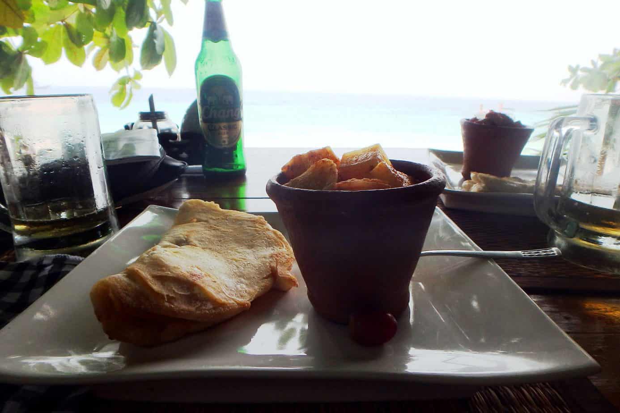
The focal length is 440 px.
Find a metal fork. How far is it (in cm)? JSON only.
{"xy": [496, 253], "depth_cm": 28.8}
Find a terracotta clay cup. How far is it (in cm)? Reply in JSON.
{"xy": [358, 241], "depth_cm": 22.2}
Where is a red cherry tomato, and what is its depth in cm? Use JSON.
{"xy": [372, 327], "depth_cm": 21.4}
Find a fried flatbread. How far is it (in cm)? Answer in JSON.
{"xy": [194, 276], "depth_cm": 22.7}
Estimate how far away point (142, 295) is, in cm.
21.2
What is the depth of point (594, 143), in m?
0.334
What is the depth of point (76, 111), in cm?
33.7
